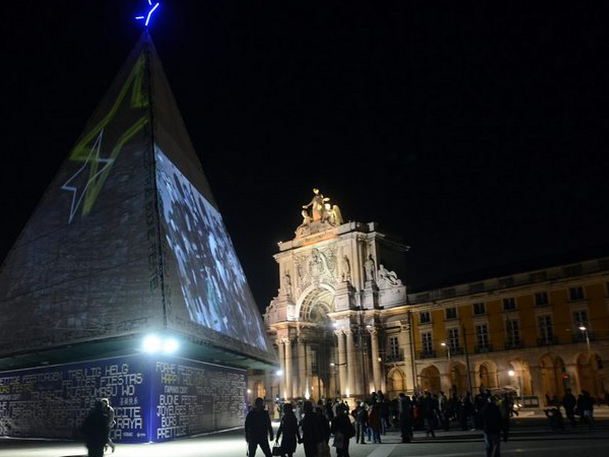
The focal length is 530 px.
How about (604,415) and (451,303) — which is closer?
(604,415)

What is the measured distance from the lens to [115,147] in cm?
1668

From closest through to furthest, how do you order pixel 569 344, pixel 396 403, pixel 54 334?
1. pixel 54 334
2. pixel 396 403
3. pixel 569 344

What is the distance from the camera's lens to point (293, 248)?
55325 mm

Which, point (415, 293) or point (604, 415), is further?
point (415, 293)

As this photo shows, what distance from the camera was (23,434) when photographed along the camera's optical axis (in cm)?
1481

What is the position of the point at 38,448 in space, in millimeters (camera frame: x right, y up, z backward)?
(-6488, -5360, -12623)

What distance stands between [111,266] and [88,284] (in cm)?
80

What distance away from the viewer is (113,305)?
1266cm

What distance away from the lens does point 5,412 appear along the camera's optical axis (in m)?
15.4

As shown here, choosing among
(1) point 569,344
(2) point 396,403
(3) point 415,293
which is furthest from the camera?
(3) point 415,293

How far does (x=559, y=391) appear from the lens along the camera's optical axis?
40388 mm

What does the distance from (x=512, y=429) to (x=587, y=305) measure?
22156mm

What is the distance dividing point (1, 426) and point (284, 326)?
38075mm

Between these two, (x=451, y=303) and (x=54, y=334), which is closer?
(x=54, y=334)

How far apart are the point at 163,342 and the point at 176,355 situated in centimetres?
201

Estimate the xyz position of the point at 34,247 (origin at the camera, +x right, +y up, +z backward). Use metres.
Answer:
(-8.32, -0.60, -15.99)

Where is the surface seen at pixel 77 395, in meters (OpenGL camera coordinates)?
(-6.07, -4.47, -13.90)

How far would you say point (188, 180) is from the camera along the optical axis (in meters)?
18.5

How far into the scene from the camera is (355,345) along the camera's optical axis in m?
48.6

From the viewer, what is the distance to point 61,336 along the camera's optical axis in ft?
42.2

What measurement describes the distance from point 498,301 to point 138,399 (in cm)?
3603

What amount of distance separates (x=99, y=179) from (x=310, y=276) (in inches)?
1521
